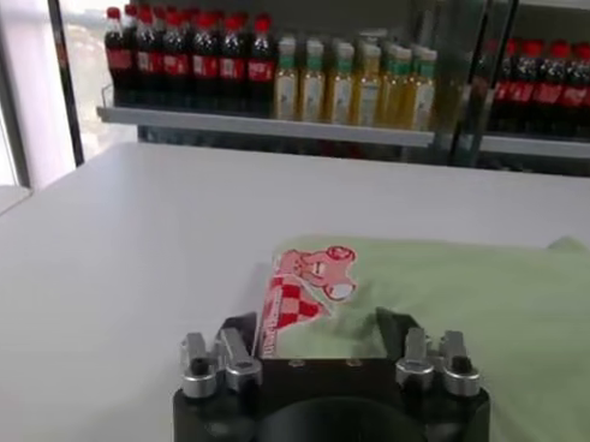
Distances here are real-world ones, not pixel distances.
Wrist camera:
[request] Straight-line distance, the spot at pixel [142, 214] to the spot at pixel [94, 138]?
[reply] 59.7 in
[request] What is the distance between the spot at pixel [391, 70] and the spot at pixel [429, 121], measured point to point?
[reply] 6.7 in
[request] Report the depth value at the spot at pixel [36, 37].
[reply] 62.5 in
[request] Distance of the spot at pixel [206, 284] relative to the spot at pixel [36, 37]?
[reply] 71.2 in
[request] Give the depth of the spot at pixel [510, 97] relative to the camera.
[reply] 41.2 in
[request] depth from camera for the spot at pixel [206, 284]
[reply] 11.0 in
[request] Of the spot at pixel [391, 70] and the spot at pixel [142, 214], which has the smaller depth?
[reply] The spot at pixel [142, 214]
